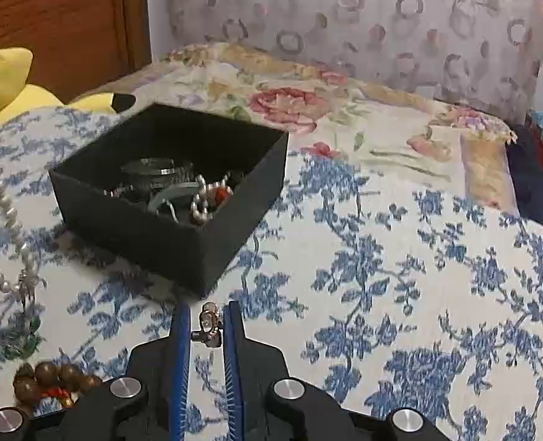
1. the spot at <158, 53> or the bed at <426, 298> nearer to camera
The bed at <426, 298> is closest.
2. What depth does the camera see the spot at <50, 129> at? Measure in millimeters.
Approximately 395 millimetres.
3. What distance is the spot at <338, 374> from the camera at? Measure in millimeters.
200 millimetres or so.
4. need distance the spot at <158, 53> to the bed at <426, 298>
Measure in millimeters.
Estimated: 2391 millimetres.
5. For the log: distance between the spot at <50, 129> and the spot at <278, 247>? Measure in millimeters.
About 321 millimetres apart.
